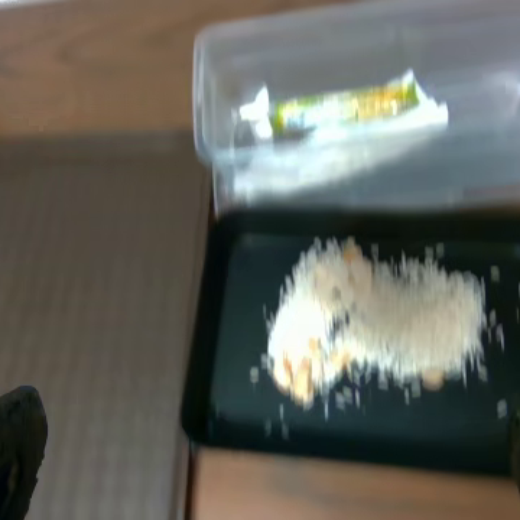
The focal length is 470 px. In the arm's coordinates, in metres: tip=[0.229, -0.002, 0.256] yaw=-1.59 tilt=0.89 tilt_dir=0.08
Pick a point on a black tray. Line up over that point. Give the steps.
Black tray: pixel (442, 432)
Going straight down, the gripper lands at: (317, 471)
Gap right in the picture ≈ 0.090 m
Gap up in the picture ≈ 0.025 m
Picture right, in the arm's axes = (cos(yaw), sin(yaw)) = (cos(-1.59), sin(-1.59)) = (-0.019, -1.000)
Picture up, in the arm's axes = (-sin(yaw), cos(yaw)) = (1.000, -0.019)
Move = gap right × picture right + gap up × picture up = 0.090 × (-0.019, -1.000) + 0.025 × (1.000, -0.019) = (0.023, -0.090) m
Target = tip + move = (0.229, -0.002) + (0.023, -0.090) = (0.252, -0.092) m
Length of the move = √(0.023² + (-0.090)²) = 0.093 m
Lined up before the move (within 0.02 m)? 0.093 ≥ 0.02, so no
